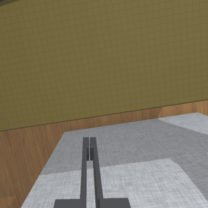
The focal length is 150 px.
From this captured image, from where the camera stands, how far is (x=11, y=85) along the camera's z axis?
223mm

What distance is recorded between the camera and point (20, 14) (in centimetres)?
20.5

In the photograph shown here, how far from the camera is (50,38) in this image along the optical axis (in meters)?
0.21

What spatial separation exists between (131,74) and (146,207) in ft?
1.13

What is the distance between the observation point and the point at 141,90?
23.4cm

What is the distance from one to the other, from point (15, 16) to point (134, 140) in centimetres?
68.1

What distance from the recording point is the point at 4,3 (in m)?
0.20

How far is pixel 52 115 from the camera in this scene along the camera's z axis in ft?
0.77

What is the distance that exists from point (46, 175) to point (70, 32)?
1.764 ft

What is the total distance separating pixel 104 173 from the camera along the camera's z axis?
0.53 metres

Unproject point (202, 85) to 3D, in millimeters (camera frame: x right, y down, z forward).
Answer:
(148, -28, 237)

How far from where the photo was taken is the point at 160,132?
0.80 meters

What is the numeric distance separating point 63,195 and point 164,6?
521 millimetres

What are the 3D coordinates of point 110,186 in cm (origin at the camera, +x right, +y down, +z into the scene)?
(2.0, 25.4, 46.8)

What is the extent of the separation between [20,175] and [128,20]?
1.24m

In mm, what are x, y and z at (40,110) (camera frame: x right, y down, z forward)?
(-100, 10, 233)

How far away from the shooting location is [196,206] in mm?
372
